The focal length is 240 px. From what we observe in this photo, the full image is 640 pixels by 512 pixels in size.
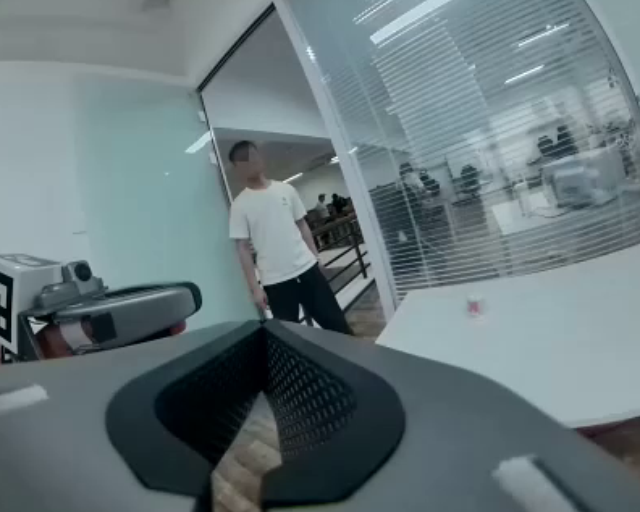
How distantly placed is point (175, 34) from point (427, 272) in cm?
247.4

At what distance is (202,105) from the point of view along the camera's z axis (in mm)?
1388

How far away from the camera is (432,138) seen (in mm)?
787

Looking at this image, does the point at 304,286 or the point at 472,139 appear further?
the point at 304,286

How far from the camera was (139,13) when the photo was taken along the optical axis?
99.7cm

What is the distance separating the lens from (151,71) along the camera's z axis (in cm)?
106.4

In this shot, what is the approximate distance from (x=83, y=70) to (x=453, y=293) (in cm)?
212.3

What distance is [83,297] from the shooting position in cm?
15.5

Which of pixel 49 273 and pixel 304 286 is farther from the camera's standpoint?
pixel 304 286

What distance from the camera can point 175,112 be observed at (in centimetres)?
122.2

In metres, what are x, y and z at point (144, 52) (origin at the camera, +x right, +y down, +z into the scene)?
(-1.237, -1.456, 1.083)

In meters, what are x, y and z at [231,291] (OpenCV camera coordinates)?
(-0.553, 0.242, 1.512)

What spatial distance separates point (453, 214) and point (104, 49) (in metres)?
2.237

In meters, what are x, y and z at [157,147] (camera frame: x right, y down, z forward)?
(-0.948, -0.616, 1.133)

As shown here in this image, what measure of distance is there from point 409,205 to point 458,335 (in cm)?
49.5

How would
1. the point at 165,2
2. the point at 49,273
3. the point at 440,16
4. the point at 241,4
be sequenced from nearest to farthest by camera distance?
1. the point at 49,273
2. the point at 440,16
3. the point at 241,4
4. the point at 165,2

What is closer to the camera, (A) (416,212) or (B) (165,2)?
(A) (416,212)

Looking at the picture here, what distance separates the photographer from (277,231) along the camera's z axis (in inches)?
57.39

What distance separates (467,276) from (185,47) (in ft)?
7.555

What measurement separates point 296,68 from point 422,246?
138.2 cm

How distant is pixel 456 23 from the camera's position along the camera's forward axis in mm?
573

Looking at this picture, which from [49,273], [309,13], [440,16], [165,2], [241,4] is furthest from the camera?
[165,2]

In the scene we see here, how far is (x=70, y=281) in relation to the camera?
0.150 metres
